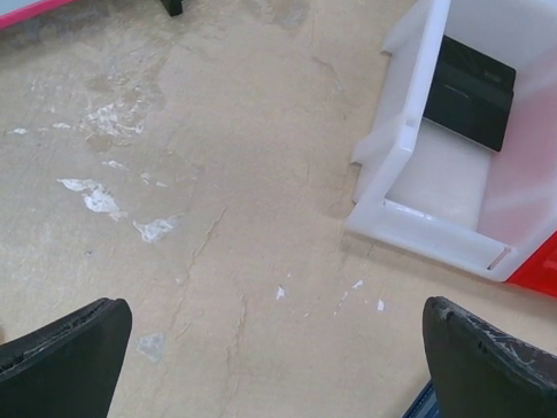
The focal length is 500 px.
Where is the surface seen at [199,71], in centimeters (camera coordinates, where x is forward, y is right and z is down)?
(32.7, -5.1, -8.9)

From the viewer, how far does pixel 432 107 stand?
0.354m

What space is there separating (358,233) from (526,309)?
0.482 feet

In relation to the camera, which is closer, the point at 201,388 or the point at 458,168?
the point at 201,388

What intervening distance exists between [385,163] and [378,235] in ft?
0.178

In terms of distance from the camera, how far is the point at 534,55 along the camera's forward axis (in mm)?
358

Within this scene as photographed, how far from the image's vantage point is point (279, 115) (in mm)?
336

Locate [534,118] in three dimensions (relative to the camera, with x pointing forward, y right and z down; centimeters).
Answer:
(34.0, 18.0, -6.3)

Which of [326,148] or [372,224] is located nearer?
[372,224]

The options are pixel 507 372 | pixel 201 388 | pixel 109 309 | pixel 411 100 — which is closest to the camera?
pixel 507 372

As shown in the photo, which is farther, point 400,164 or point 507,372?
point 400,164

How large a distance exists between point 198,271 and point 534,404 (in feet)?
0.809

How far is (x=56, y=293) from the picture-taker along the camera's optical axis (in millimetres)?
285

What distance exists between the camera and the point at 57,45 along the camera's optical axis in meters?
0.307

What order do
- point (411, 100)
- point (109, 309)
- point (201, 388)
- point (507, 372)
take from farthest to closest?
point (201, 388) > point (411, 100) > point (109, 309) > point (507, 372)

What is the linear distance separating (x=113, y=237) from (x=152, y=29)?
13.6 cm

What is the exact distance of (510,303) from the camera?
1.178 ft

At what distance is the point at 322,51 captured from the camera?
35.2cm

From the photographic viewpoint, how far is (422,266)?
34.5cm

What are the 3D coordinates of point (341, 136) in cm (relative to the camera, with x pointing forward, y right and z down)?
(34.5, 4.4, -5.1)

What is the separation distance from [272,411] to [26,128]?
225 millimetres

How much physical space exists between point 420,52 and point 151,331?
0.226 meters

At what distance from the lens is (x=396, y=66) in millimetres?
342
